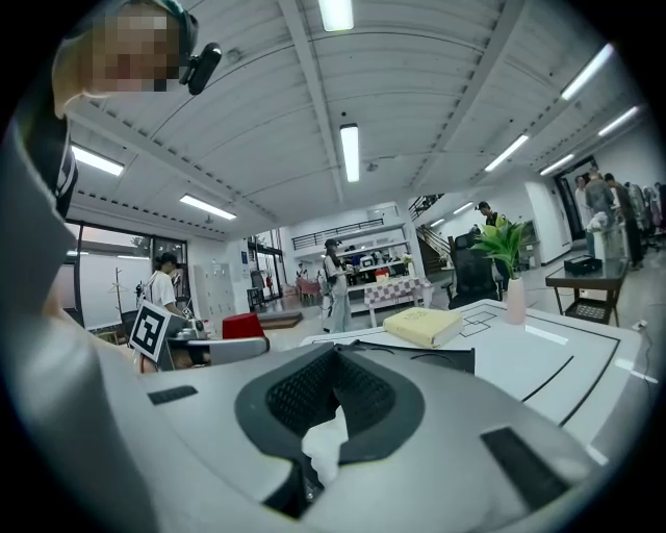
In this photo, of point (302, 202) and point (222, 183), the one closer to the camera is point (222, 183).
The camera's distance to point (248, 272) is greater than its distance to point (233, 208) by 2.1 m.
The distance of point (302, 202) from point (248, 272) is about 3.3 m.
Along the camera's viewing axis, point (211, 194) is 2.5 m out.
